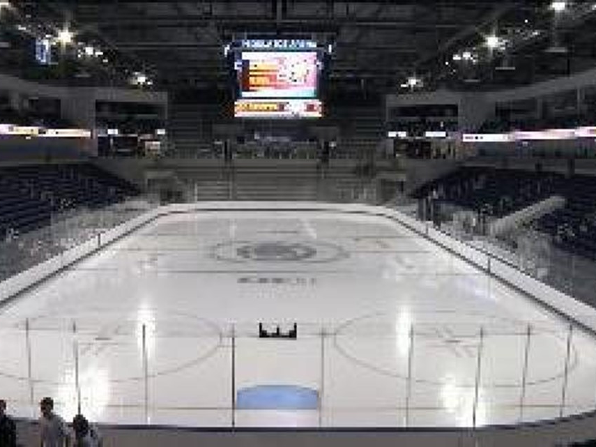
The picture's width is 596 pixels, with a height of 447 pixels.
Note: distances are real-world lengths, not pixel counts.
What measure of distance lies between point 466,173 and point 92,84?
2138 centimetres

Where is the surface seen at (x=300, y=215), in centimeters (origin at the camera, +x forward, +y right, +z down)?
(3264, 10, -37)

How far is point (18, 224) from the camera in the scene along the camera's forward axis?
1961cm

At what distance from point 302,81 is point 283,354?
43.5 ft

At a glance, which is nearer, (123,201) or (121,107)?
(123,201)

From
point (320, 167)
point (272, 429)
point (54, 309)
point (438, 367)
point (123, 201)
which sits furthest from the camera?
point (320, 167)

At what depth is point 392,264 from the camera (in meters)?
20.0

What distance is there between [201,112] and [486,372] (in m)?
39.3

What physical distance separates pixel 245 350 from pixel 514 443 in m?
4.61

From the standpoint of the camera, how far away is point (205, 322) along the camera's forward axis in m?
12.9

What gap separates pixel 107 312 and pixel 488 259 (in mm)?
10346

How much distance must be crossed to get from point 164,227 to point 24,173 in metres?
6.02

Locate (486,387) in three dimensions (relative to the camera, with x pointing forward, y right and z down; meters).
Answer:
(9.70, 2.66, 2.32)

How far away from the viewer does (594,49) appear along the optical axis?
24643mm

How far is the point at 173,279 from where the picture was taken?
17299 millimetres

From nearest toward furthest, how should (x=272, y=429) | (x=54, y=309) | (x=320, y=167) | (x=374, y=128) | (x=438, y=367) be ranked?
(x=272, y=429) → (x=438, y=367) → (x=54, y=309) → (x=320, y=167) → (x=374, y=128)

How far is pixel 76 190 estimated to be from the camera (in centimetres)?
2870

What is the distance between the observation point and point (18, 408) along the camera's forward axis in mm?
8571

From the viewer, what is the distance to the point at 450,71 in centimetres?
3177

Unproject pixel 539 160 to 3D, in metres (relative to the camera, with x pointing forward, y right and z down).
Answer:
(30.08, 10.60, -2.78)

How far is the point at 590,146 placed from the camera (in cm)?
2814

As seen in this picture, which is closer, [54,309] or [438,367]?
[438,367]
